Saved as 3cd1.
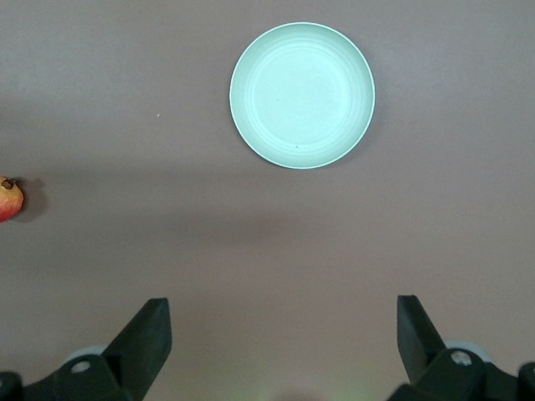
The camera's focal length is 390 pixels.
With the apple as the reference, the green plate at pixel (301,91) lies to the right in the picture.
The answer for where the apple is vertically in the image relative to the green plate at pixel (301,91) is down.
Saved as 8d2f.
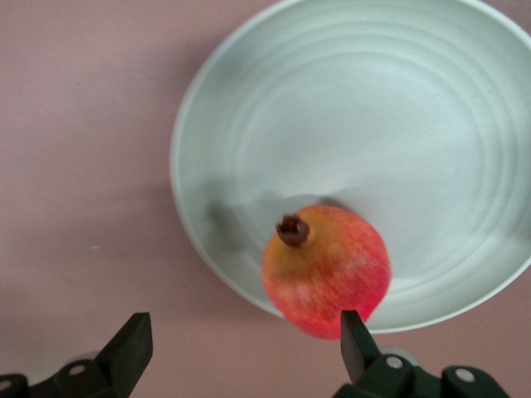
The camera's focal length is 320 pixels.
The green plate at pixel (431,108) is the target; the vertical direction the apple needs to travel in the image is up.
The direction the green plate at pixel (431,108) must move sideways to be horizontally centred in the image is left.
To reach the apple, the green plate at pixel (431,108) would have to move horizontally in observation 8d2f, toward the left.
